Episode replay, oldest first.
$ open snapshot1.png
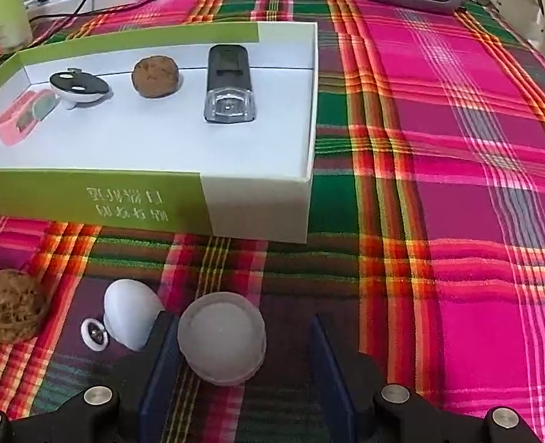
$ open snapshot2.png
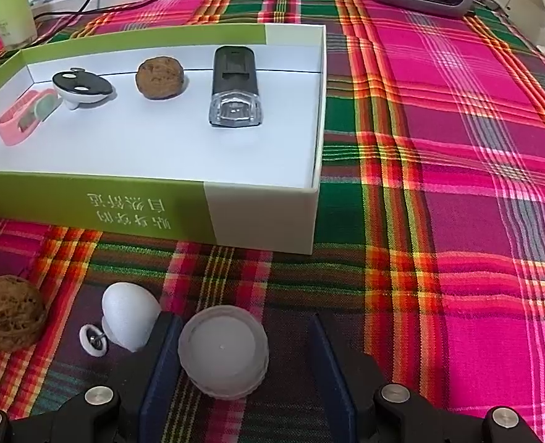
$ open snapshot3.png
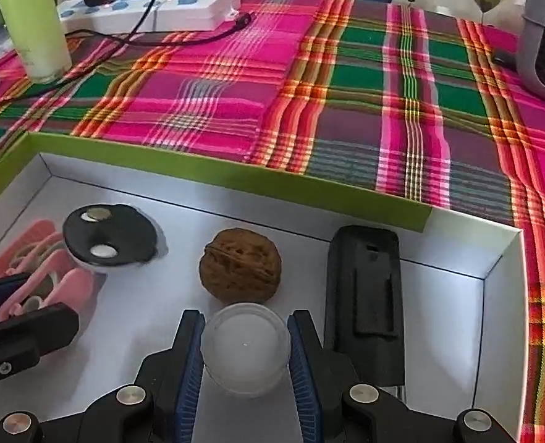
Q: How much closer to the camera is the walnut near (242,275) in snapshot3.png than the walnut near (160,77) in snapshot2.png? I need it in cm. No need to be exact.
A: 8
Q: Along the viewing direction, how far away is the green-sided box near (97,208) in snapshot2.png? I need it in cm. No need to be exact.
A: 14
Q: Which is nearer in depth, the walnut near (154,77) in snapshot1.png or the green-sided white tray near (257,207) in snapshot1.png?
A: green-sided white tray
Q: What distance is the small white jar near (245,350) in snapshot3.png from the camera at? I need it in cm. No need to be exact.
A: 11
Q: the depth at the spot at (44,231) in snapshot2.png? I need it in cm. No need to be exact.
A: 16
